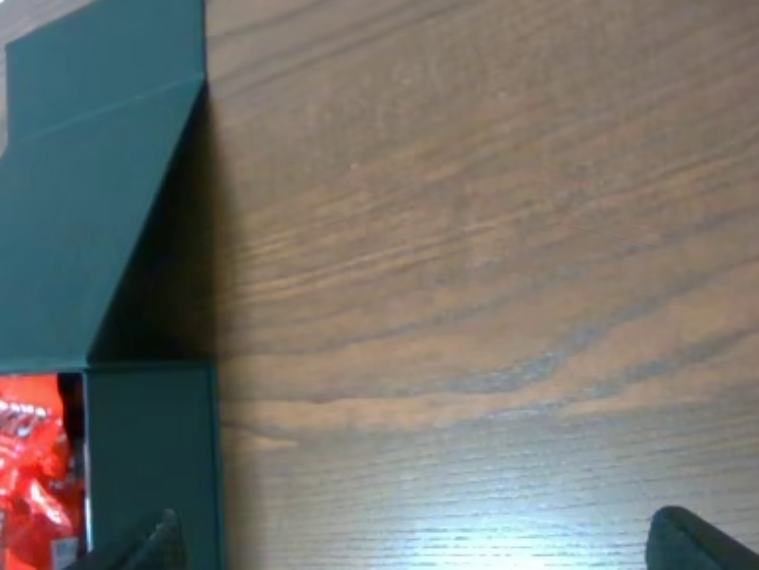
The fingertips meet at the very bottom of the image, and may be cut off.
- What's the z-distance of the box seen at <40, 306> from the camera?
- 333 mm
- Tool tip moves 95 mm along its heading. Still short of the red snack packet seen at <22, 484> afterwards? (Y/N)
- Y
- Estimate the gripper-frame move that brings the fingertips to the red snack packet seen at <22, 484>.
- left 227 mm, down 168 mm, forward 226 mm
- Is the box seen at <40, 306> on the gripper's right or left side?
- left
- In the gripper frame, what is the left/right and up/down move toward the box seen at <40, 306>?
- left 194 mm, down 59 mm
